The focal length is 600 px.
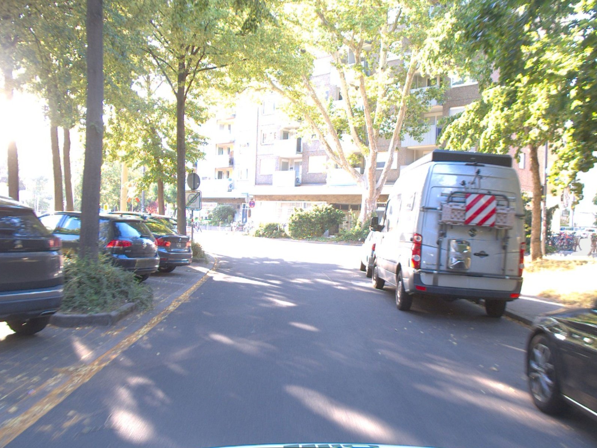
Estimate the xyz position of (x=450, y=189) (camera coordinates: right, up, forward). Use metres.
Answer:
(2.58, 0.55, 10.20)

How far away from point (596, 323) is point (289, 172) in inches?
2002

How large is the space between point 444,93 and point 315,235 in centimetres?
1266

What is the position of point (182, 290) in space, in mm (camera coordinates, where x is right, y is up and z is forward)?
(-2455, -1345, 12770)

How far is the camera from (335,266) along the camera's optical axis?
21.0 m

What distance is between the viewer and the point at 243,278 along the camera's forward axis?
16.1 metres

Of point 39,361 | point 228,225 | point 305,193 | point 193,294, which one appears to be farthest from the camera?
point 228,225

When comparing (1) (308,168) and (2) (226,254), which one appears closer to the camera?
(2) (226,254)

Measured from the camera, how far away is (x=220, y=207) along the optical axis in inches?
2525

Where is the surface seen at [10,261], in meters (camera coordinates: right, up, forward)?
(-3.04, -0.38, 6.37)

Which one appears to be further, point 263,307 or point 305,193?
point 305,193

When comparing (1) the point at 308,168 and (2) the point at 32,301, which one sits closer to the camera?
(2) the point at 32,301

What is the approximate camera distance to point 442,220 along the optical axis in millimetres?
10045

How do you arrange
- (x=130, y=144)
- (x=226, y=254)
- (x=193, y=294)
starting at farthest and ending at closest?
1. (x=130, y=144)
2. (x=226, y=254)
3. (x=193, y=294)

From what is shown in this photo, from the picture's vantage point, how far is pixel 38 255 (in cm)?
663

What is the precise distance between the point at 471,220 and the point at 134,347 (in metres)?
5.60

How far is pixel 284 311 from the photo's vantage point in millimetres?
10358

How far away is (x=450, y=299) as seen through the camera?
11152mm

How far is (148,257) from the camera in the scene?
13.0 m

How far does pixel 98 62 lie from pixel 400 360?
652 cm

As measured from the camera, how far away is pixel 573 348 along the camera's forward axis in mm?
4779

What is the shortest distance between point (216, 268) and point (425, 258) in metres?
10.7

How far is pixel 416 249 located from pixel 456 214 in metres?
0.94
